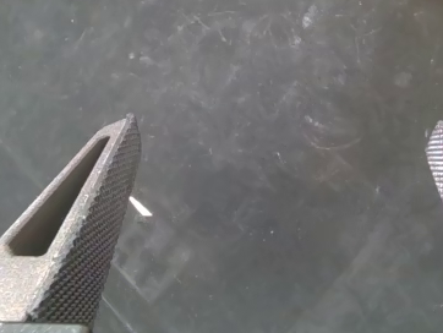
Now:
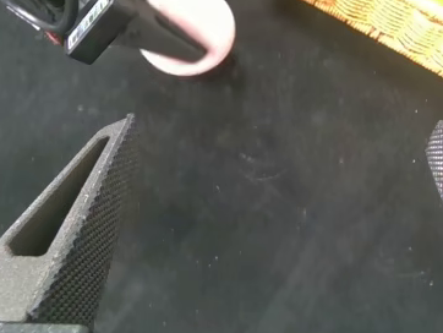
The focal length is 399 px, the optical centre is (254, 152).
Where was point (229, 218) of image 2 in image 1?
[289, 189]
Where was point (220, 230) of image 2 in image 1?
[278, 201]
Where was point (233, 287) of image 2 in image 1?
[288, 265]
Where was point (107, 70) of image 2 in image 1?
[162, 13]
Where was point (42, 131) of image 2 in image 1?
[91, 78]
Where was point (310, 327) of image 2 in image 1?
[373, 319]
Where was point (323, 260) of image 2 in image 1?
[395, 246]
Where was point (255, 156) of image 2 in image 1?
[323, 120]
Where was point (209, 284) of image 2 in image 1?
[262, 260]
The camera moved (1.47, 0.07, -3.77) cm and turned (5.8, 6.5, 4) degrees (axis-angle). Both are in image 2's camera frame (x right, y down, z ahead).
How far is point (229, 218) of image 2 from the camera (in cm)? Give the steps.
Match in image 1: (289, 189)
Lens distortion: small
Without the rotation = (289, 189) rotated by (-5.8, -6.5, -4) degrees = (248, 229)
Parallax in x = 248 - 229 = 19 px
Pixels from centre = 248 - 254 = -6 px
Depth = (focal length × move right - pixels from centre × move ahead) / parallax = (399 × 1.47 - (-6) × (-3.77)) / 19 = (586.53 - 22.62) / 19 = 563.91 / 19 = 29.7 cm
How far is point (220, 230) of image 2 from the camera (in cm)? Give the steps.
Match in image 1: (278, 201)
Lens distortion: small
Without the rotation = (278, 201) rotated by (-5.8, -6.5, -4) degrees = (238, 242)
Parallax in x = 238 - 220 = 18 px
Pixels from centre = 238 - 254 = -16 px
Depth = (focal length × move right - pixels from centre × move ahead) / parallax = (399 × 1.47 - (-16) × (-3.77)) / 18 = (586.53 - 60.32) / 18 = 526.21 / 18 = 29.2 cm
